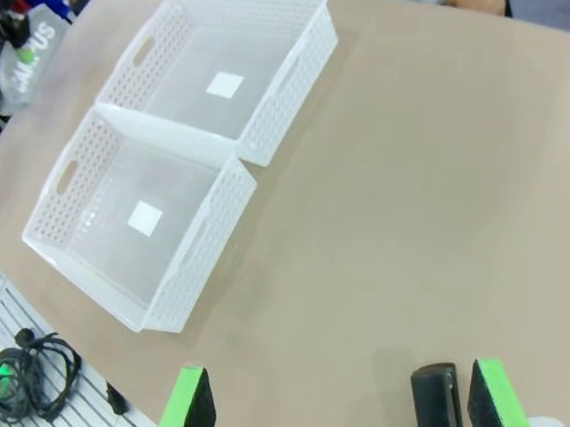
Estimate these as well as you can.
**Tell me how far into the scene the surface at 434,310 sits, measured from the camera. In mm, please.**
About 417mm

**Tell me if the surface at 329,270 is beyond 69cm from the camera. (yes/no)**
No

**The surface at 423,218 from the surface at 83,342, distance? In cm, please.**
About 45.2cm

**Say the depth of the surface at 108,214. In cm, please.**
About 64.9cm

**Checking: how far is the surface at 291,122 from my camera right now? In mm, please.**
About 570mm

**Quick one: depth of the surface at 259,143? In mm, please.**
About 534mm

